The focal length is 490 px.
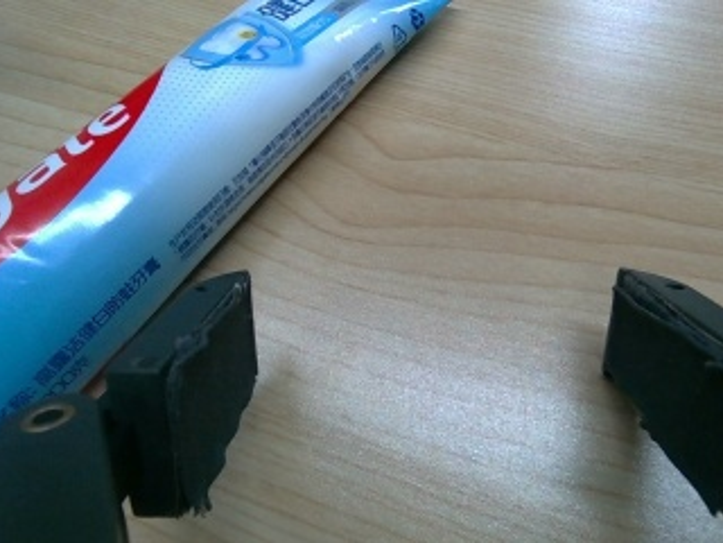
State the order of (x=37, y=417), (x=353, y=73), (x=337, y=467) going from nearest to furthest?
(x=37, y=417), (x=337, y=467), (x=353, y=73)

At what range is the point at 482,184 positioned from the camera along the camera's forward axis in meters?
0.131

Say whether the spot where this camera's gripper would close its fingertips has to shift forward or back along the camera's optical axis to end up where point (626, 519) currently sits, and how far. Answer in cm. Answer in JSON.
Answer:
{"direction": "back", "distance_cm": 2.2}

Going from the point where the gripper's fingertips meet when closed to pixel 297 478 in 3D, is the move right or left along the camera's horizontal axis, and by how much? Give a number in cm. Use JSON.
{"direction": "left", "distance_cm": 2.8}

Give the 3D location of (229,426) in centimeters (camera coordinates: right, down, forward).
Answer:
(-2.1, 2.5, 7.9)

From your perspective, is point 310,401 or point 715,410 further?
point 310,401

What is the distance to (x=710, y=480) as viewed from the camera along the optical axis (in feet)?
0.209

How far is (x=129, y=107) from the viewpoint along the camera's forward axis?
0.114 m

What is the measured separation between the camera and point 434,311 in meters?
0.115

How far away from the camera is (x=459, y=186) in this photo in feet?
0.431

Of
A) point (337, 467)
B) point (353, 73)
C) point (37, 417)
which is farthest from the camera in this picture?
point (353, 73)

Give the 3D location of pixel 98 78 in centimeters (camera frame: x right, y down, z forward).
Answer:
(-9.0, -6.6, 17.2)

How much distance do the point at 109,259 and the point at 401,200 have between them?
0.070m

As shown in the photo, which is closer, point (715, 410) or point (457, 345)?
point (715, 410)

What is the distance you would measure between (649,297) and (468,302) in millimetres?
43

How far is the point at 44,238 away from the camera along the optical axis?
9.5cm

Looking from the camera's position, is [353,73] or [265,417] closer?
[265,417]

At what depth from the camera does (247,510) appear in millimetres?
99

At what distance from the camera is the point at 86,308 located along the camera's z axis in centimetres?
9.7

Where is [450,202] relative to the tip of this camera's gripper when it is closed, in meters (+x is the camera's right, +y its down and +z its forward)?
(0.009, -0.025, 0.017)

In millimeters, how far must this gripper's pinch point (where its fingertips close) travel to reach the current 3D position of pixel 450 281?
10

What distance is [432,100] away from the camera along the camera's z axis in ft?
0.487

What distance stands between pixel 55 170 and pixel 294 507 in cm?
8.4

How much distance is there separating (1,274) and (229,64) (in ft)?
0.229

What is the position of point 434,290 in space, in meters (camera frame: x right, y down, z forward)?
(0.018, 0.005, 0.117)

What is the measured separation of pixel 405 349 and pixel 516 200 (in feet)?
0.165
